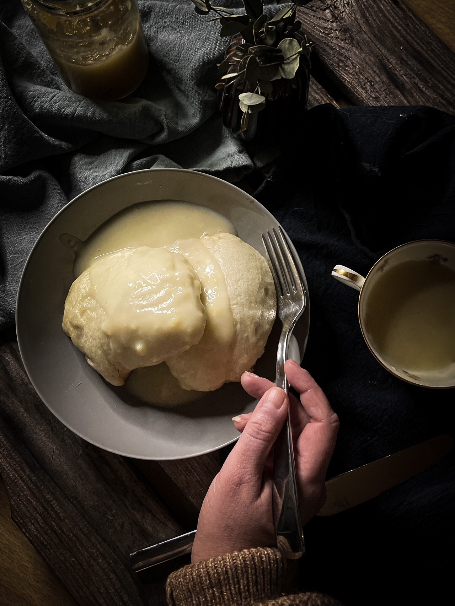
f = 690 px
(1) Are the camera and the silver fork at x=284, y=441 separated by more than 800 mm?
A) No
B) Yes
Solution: A)
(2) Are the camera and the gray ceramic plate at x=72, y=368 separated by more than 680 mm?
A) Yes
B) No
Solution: B)
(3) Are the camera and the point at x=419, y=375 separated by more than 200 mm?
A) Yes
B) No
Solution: A)
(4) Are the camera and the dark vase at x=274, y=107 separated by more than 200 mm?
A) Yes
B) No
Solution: A)
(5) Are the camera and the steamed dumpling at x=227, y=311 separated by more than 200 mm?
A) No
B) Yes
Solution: B)
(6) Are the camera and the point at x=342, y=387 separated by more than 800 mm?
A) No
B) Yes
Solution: A)
